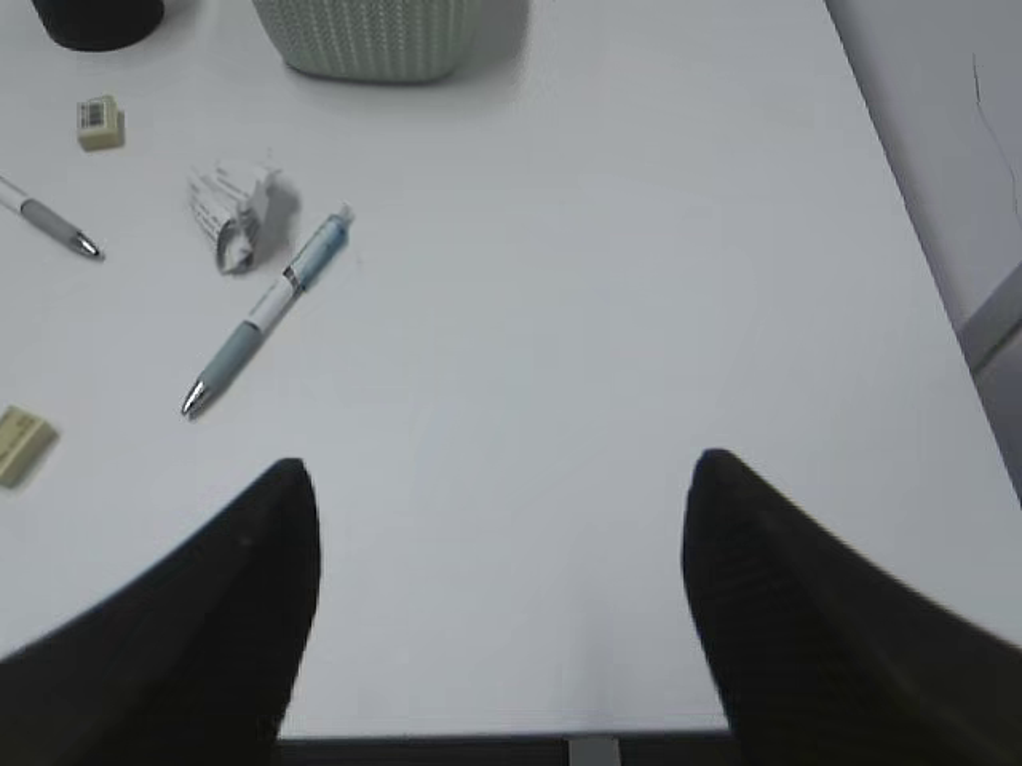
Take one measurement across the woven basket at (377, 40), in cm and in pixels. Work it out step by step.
Real span ≈ 12.0 cm
Opposite edges: (273, 41), (470, 41)
Apparent span = 470 - 273 = 197 px
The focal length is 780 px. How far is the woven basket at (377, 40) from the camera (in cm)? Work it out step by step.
Distance from the camera = focal length * real span / apparent span = 780 * 12.0 / 197 = 47.5 cm
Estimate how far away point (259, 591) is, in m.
0.094
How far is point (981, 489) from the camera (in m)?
0.375
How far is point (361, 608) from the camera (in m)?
0.333
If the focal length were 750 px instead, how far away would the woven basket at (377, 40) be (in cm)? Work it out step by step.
Distance from the camera = focal length * real span / apparent span = 750 * 12.0 / 197 = 45.7 cm
